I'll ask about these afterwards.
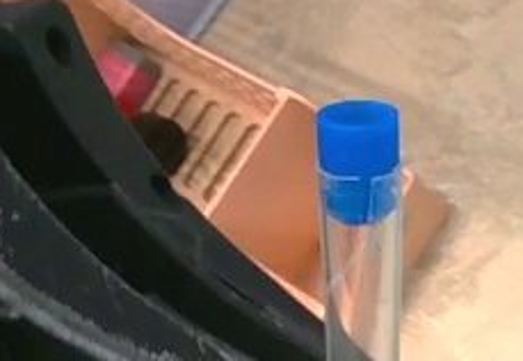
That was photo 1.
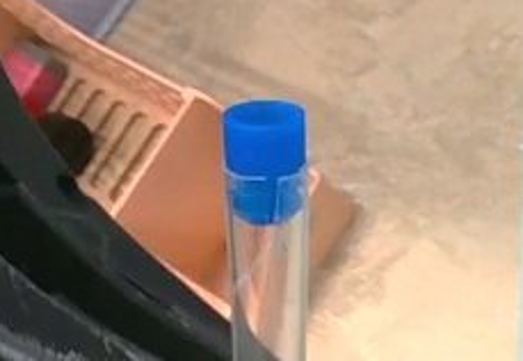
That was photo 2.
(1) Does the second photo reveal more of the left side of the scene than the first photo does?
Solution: no
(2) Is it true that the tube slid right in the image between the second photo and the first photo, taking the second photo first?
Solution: yes
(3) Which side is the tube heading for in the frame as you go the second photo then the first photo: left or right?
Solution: right
